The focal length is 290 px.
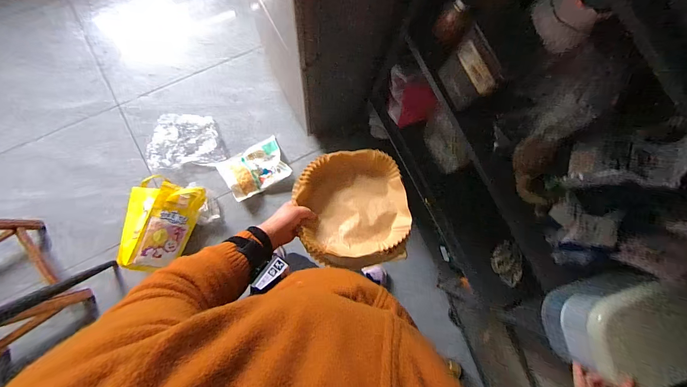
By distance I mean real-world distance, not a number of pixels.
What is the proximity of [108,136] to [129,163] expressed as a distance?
0.149m

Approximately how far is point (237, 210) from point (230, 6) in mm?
1230

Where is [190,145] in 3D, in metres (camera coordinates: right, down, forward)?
(-0.716, -0.226, 1.365)

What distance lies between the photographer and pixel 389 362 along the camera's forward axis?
0.265 meters

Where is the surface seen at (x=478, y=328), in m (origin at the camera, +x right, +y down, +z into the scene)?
(0.594, 0.594, 1.285)

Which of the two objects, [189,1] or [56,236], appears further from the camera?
[189,1]

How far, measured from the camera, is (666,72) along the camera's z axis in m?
0.429

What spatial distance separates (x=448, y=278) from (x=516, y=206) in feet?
2.492

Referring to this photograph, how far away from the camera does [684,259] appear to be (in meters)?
0.511

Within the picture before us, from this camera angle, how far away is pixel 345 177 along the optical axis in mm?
628

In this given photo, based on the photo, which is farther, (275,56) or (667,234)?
(275,56)

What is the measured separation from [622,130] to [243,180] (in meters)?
1.256

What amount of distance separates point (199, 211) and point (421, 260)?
3.475ft

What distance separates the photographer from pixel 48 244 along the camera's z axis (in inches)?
50.75

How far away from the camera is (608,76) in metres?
0.474

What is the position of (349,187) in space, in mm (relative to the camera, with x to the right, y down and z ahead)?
(13, -13, 638)

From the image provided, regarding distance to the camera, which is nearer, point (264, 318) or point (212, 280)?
point (264, 318)

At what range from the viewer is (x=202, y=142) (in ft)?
4.486

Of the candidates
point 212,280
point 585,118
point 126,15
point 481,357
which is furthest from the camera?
point 126,15

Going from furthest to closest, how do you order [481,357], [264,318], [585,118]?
[481,357]
[585,118]
[264,318]

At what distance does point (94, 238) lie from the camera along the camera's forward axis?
4.459 ft

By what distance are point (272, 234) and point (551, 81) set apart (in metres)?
0.591

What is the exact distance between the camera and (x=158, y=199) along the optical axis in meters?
1.209
